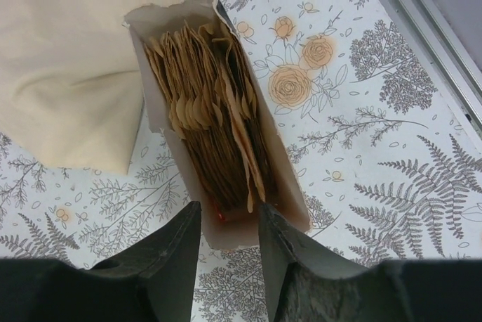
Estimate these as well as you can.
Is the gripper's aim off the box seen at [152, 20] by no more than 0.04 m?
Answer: no
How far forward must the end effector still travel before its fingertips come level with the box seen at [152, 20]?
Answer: 0.082 m
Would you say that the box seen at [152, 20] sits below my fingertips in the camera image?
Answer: no
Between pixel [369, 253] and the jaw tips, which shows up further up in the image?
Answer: the jaw tips
